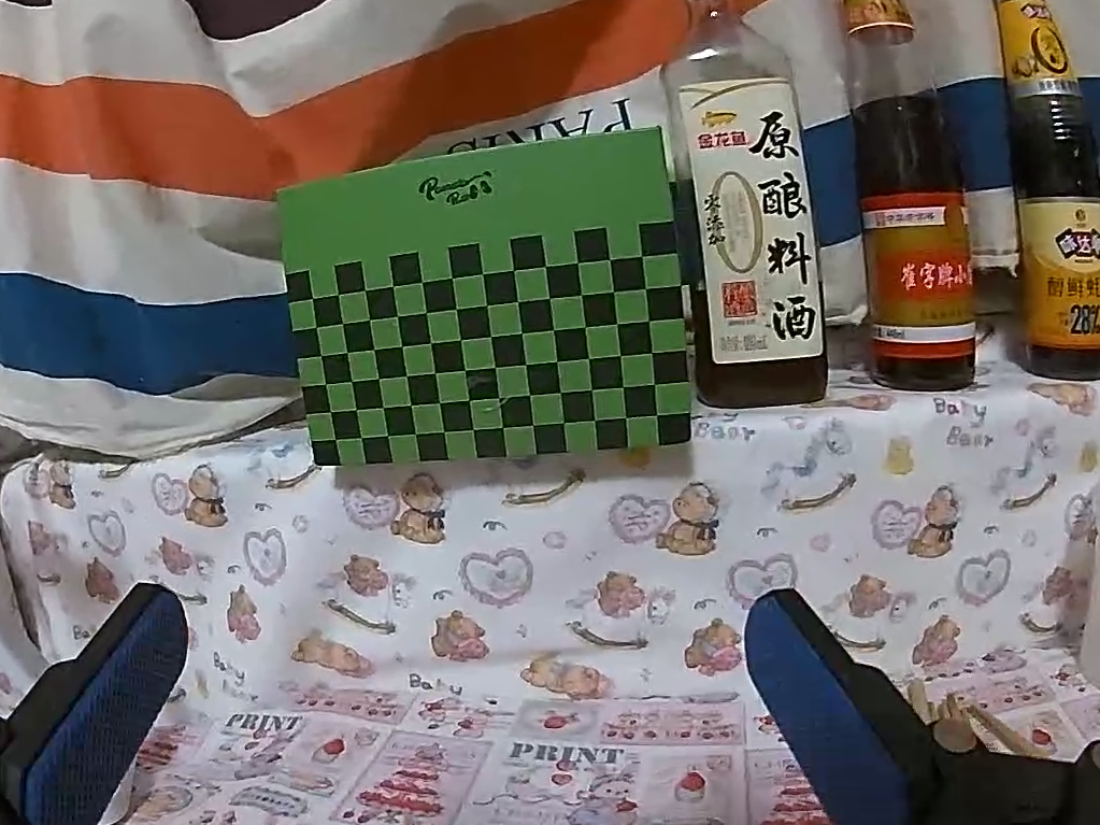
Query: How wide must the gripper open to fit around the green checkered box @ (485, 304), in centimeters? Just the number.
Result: 17.3
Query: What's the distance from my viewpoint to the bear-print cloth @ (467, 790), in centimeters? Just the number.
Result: 26.2
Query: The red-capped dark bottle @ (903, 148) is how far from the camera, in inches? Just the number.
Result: 10.5
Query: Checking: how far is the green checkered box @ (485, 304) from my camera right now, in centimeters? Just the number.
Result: 27.6
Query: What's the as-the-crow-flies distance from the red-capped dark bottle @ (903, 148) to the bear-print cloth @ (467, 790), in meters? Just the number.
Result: 0.380
